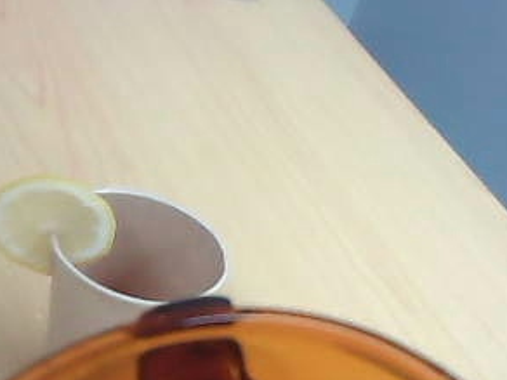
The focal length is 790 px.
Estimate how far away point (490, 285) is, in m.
0.61
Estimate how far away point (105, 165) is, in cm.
52.3
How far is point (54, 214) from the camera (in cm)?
31.4
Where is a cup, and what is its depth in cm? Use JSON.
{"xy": [164, 259], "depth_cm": 38.1}
